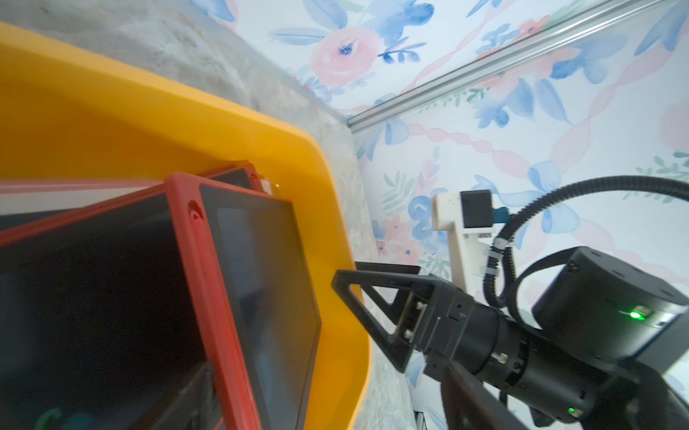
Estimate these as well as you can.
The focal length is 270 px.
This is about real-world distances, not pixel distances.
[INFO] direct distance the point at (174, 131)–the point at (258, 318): 11.6 cm
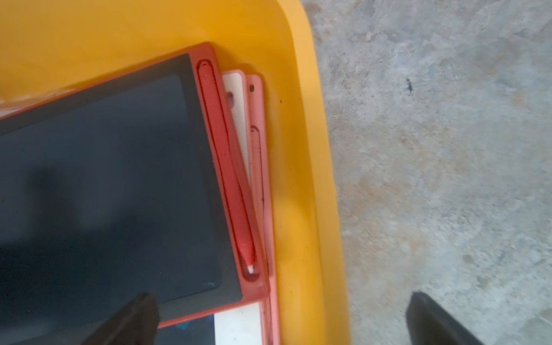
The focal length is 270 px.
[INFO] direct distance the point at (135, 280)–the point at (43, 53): 13.1 cm
